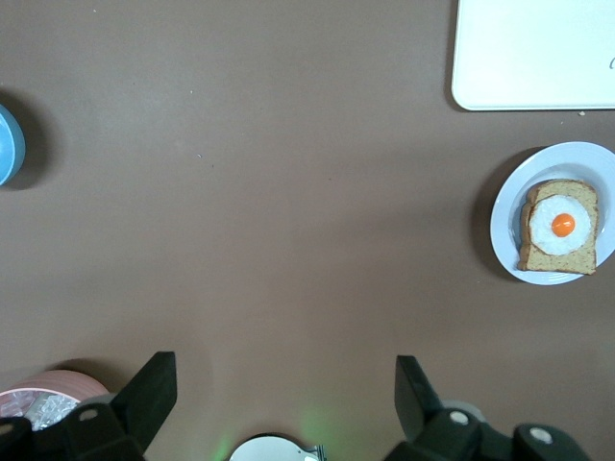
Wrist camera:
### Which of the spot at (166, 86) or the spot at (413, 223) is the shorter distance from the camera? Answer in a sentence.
I'd say the spot at (166, 86).

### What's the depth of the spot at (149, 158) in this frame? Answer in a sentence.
Its depth is about 525 millimetres.

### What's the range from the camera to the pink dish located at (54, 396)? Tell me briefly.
Depth: 553 millimetres.

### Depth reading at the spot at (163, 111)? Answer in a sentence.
It's about 509 millimetres away.

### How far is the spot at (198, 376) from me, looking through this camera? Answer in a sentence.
The spot at (198, 376) sits about 628 millimetres away.

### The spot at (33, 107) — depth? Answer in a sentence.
It's about 497 millimetres away.

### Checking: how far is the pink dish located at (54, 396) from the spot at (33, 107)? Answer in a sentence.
The distance is about 418 millimetres.

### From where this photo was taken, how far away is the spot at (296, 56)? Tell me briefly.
Around 500 millimetres.

